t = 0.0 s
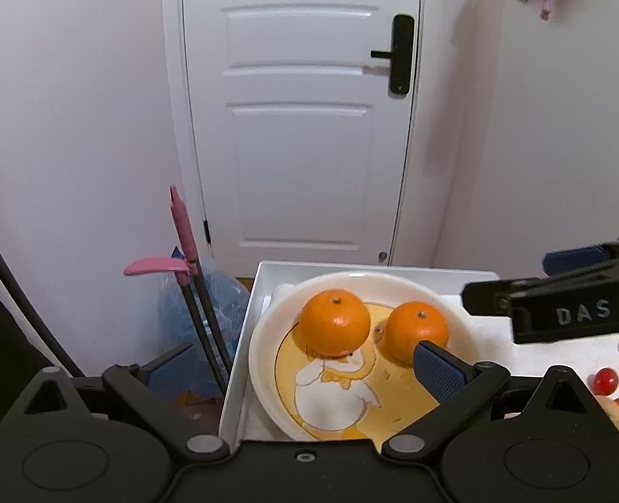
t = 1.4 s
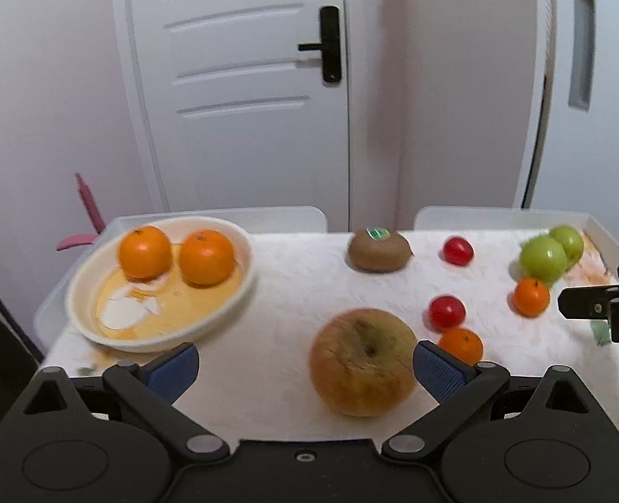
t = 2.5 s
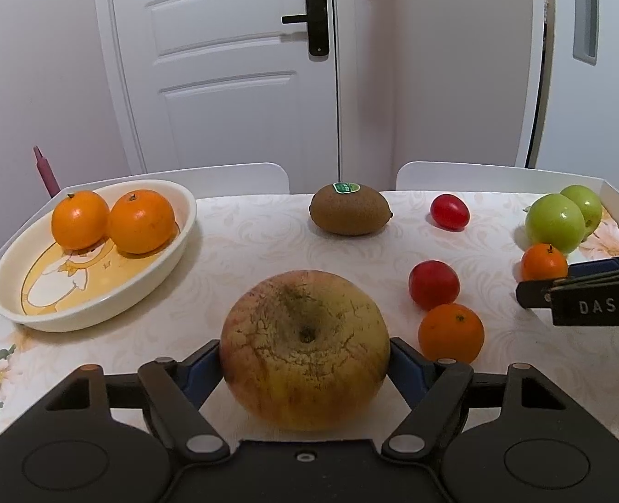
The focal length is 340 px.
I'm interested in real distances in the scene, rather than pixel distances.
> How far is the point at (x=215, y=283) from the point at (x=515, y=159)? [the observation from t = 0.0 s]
83.2 cm
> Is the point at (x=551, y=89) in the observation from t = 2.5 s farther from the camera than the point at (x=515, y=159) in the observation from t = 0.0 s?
no
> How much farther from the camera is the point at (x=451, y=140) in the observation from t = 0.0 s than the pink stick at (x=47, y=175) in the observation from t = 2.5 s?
67.1 cm
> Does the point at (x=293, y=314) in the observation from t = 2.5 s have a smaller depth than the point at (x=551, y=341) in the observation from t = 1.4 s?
yes
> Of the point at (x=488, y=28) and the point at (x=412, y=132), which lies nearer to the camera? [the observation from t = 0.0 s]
the point at (x=488, y=28)
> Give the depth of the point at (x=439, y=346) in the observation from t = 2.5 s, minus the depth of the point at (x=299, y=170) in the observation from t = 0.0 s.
-101.8 cm
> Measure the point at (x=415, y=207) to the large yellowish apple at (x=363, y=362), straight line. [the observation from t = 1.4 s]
91.7 cm
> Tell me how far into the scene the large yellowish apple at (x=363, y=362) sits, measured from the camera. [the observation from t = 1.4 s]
18.4 cm
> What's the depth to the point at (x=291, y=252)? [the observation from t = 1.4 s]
36.9 cm
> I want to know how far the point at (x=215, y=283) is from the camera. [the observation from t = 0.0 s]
86.6 cm
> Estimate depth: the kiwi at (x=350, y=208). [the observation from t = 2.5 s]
25.3 cm
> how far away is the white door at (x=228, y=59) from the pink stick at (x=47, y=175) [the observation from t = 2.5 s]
77.2 cm
